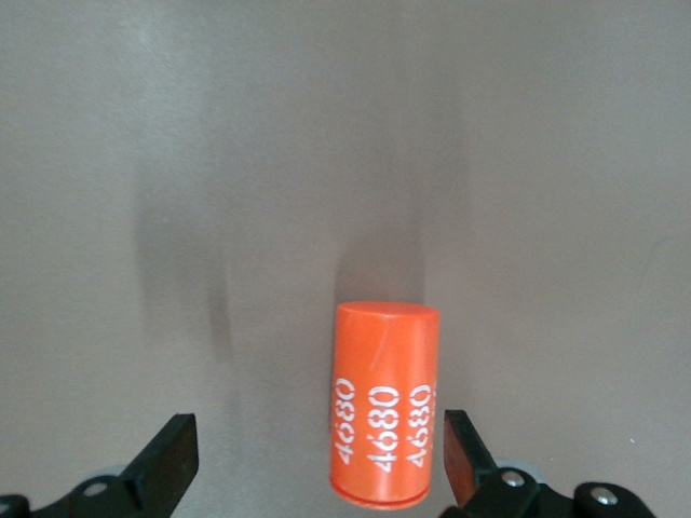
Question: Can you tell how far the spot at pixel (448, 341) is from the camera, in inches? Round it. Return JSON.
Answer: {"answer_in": 9}

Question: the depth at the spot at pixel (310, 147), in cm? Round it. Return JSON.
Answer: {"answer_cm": 20}

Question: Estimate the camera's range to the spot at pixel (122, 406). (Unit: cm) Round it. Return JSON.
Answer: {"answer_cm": 19}

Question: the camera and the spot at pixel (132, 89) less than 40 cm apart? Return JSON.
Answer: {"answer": true}

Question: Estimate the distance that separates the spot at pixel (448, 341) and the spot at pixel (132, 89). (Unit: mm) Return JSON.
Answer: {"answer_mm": 193}

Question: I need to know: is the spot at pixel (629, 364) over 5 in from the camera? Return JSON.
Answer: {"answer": true}

